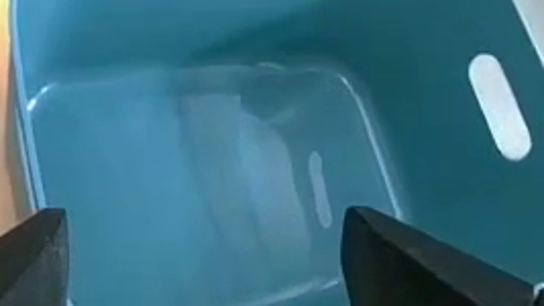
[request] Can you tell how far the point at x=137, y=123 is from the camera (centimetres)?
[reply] approx. 37.2 centimeters
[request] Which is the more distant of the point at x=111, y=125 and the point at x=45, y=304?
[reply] the point at x=111, y=125
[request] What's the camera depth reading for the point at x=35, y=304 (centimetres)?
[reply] approx. 8.1 centimeters
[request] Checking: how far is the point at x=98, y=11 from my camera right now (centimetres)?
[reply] approx. 33.1 centimeters
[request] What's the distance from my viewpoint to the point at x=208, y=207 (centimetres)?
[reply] approx. 37.9 centimeters
